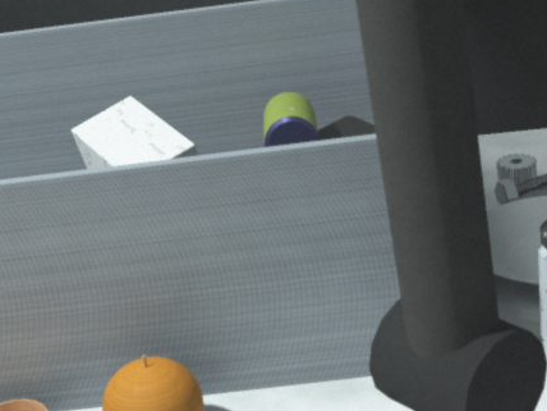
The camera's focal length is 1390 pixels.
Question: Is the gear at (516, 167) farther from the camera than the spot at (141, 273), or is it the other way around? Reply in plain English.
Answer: It's the gear at (516, 167).

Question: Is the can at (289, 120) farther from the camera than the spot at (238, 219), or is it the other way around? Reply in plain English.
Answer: It's the can at (289, 120).

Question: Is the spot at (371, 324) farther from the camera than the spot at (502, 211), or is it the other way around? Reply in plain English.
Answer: It's the spot at (502, 211).

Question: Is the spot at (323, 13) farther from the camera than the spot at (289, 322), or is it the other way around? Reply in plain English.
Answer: It's the spot at (323, 13).

